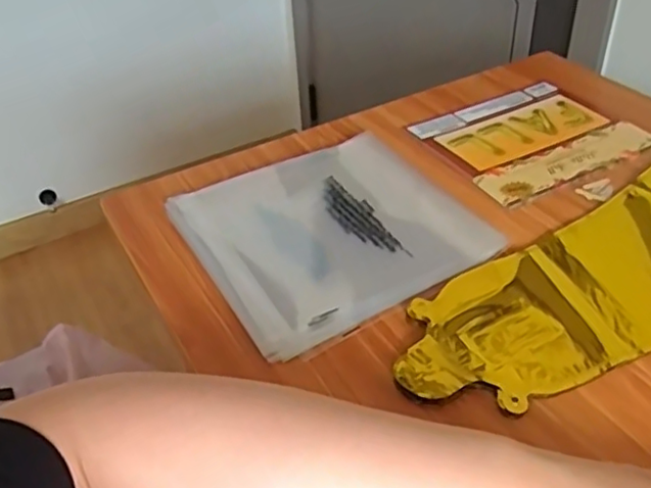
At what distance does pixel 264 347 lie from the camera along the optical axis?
0.442 meters

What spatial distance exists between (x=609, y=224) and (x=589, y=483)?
0.280 m

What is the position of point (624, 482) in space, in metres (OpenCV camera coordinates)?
(0.146, 0.116, 0.321)

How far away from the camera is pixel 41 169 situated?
1756 millimetres

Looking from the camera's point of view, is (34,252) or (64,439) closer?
(64,439)

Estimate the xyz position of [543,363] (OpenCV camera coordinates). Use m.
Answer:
(0.140, 0.077, 0.425)

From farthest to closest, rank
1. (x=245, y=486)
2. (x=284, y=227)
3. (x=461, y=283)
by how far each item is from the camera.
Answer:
1. (x=284, y=227)
2. (x=461, y=283)
3. (x=245, y=486)

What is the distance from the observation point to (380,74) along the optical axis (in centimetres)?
179.2

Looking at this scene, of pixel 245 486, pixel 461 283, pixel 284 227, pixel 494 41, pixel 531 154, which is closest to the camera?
pixel 245 486

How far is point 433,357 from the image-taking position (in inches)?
16.78

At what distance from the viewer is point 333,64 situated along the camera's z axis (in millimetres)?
1819

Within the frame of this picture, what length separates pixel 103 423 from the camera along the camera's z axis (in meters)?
0.332

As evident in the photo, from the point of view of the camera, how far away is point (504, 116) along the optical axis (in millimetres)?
675

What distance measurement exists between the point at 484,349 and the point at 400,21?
146.1 cm

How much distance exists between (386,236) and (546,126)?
241mm

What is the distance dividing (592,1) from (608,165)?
1.402 ft

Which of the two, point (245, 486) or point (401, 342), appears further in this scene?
point (401, 342)

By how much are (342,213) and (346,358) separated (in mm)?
159

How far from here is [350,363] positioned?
42.9 centimetres

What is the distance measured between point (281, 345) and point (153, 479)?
142mm

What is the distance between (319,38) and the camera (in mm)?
1813

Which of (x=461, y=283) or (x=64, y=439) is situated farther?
(x=461, y=283)

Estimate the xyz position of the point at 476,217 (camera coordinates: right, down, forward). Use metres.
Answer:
(0.125, -0.021, 0.544)
